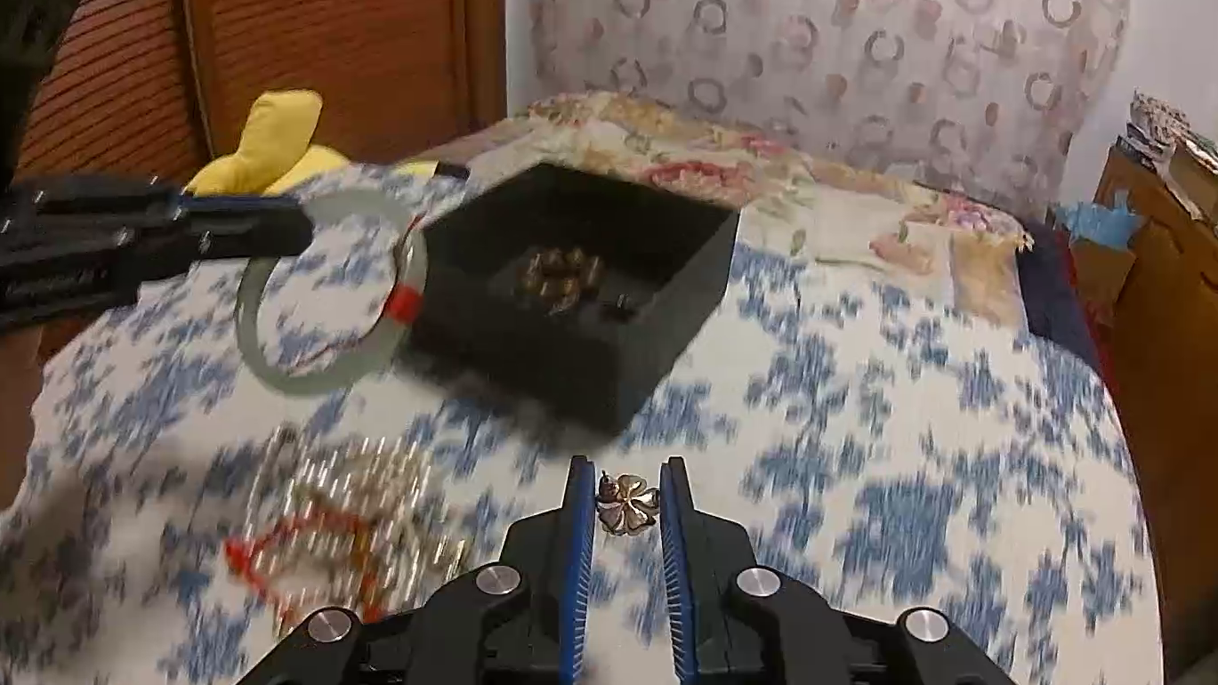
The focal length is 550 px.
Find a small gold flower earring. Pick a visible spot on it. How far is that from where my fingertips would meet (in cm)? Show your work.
Where the fingertips would meet: at (631, 491), depth ≈ 12.9 cm
Small gold flower earring: at (627, 504), depth ≈ 12.6 cm
Ahead = object depth − fingertip depth = 12.6 − 12.9 = -0.3 cm
Right of the fingertips ≈ -0.1 cm
Down from the fingertips ≈ 0.2 cm
Distance = √(ahead² + right² + down²) = √((-0.3)² + (-0.1)² + 0.2²) = 0.4 cm
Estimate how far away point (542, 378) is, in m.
0.23
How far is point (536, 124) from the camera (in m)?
1.27
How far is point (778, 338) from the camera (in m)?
0.29
